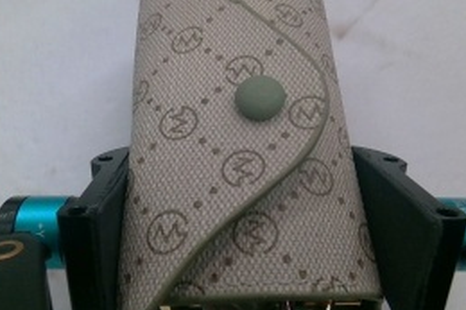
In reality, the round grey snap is 10 mm wide.
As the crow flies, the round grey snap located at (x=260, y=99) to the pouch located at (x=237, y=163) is 14 mm.
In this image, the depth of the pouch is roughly 77 mm.
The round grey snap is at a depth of 78 mm.
